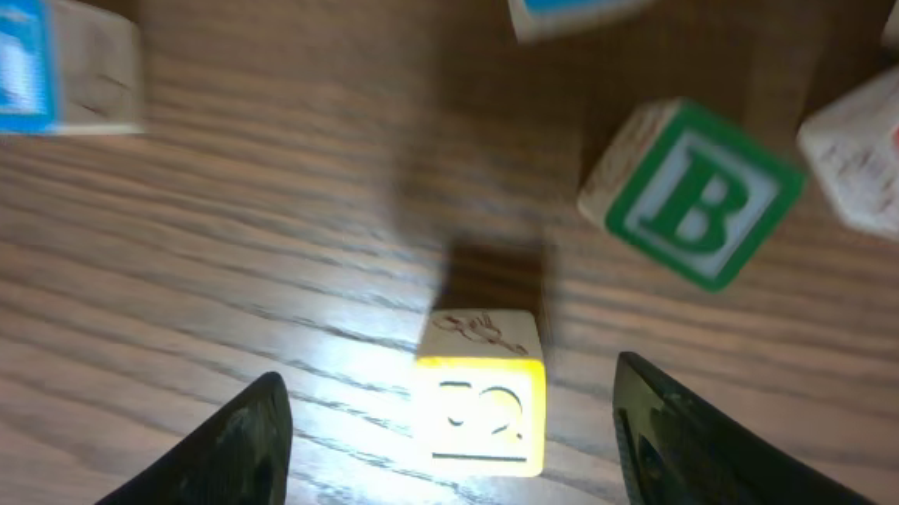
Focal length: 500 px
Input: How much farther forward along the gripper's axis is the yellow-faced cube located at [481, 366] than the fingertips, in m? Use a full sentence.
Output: Along where the gripper points, the separation between its tips and the yellow-faced cube located at [481, 366] is 0.018m.
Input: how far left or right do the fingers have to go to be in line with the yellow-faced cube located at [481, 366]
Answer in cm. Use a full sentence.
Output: In the left-right direction, the yellow-faced cube located at [481, 366] is displaced from the claw by 1.0cm to the right.
